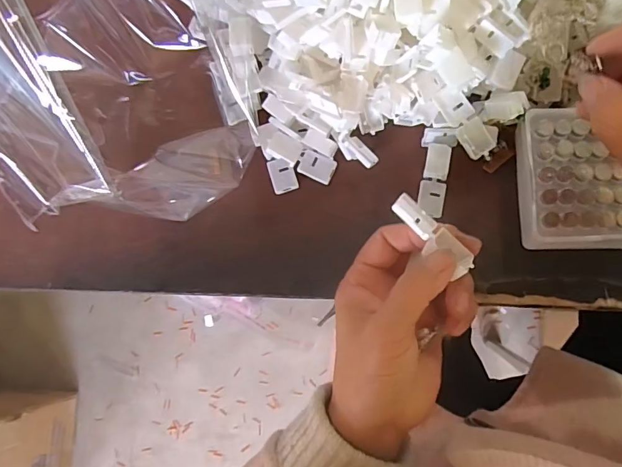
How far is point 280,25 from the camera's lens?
0.970 ft

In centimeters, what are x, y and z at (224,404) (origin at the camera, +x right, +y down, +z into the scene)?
(-20.0, 39.5, 105.8)

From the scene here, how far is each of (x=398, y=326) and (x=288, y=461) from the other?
114mm

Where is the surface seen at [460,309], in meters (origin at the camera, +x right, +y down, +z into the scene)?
(0.085, 0.043, 0.253)

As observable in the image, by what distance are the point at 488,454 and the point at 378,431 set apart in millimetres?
59

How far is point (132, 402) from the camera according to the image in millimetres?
1079

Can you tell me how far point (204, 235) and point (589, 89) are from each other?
275 mm

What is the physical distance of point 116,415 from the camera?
1.076 m

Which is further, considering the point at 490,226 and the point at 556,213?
the point at 490,226

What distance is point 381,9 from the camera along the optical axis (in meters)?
0.291

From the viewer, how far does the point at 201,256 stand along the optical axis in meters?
0.361

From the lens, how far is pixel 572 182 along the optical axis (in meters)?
0.302

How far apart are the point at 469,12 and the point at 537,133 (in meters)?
0.095

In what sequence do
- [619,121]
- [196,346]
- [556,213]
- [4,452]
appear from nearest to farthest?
1. [619,121]
2. [556,213]
3. [4,452]
4. [196,346]

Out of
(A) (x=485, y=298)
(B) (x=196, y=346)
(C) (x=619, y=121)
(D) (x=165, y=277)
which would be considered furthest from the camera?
(B) (x=196, y=346)

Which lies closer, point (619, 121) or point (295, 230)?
point (619, 121)

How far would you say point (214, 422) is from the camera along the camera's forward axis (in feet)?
3.446

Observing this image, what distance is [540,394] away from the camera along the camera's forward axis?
392mm

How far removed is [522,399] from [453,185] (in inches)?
8.08

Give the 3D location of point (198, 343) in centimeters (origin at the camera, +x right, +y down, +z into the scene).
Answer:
(-26.7, 26.1, 108.3)

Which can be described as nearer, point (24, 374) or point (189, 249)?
point (189, 249)

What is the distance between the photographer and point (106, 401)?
109.0 centimetres

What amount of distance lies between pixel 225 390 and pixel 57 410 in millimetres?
365
